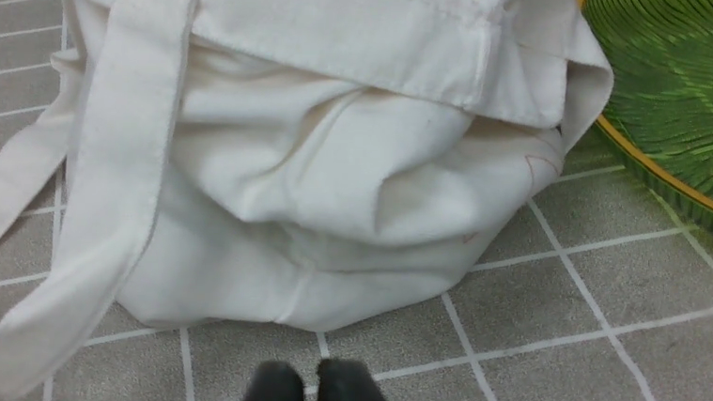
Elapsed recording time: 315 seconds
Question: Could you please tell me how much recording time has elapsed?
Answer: 315 seconds

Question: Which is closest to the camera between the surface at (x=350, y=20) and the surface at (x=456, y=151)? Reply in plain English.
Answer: The surface at (x=350, y=20), it seems.

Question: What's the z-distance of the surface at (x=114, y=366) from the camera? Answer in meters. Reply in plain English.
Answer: The depth is 0.305 m.

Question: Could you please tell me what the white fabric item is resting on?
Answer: A grey surface with white lines

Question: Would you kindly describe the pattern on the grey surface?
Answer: A grid of white lines

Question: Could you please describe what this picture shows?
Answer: A crumpled white cloth bag with straps lies on a grey surface with white grid lines, beside a ribbed green glass-like dish with a gold rim, with dark gripper tips at the bottom edge.

